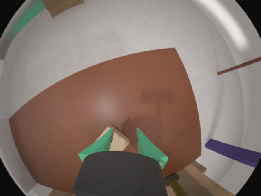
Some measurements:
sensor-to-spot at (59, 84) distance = 11.1 inches
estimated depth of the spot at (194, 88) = 41.4 inches
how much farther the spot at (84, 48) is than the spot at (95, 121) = 25.6 inches
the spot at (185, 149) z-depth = 12.3 inches
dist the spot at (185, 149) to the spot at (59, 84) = 24.4 inches
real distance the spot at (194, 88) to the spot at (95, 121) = 51.6 inches
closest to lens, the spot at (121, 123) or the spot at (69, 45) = the spot at (121, 123)
